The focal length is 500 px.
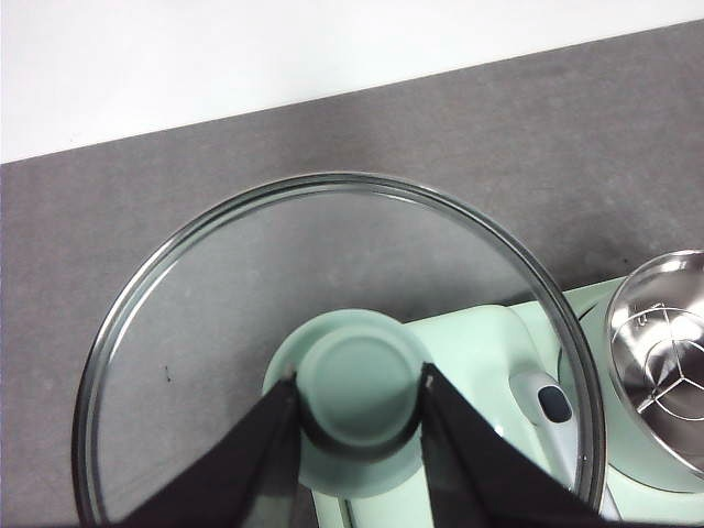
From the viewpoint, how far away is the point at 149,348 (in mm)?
463

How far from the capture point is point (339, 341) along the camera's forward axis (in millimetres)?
114

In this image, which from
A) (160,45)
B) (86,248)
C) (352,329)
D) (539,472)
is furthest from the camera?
(86,248)

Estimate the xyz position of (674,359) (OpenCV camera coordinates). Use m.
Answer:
(0.233, 0.070, 0.372)

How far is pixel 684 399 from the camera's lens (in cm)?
36.0

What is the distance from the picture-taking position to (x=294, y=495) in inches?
4.39

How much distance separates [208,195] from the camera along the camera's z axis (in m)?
0.54

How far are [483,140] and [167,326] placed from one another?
1.283 ft

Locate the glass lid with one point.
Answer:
[221,298]

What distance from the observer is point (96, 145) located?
566mm

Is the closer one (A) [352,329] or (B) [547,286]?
(A) [352,329]

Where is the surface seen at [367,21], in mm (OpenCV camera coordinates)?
(8, -251, 518)

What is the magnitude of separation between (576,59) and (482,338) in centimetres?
42.9

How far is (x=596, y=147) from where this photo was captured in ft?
1.85

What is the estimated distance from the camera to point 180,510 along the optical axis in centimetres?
7.0

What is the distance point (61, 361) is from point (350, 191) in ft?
1.35

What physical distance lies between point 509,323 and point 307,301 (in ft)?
0.65

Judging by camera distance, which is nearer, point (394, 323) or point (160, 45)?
point (394, 323)
